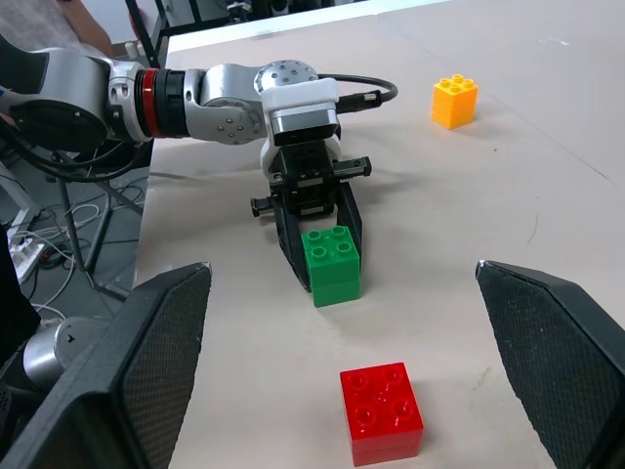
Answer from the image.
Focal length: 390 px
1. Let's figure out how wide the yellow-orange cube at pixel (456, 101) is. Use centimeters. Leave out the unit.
4
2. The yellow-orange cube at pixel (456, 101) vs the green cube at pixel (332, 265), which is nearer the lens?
green cube
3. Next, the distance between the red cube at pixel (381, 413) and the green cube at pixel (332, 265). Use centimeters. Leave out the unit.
9
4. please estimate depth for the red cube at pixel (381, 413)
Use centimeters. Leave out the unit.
17
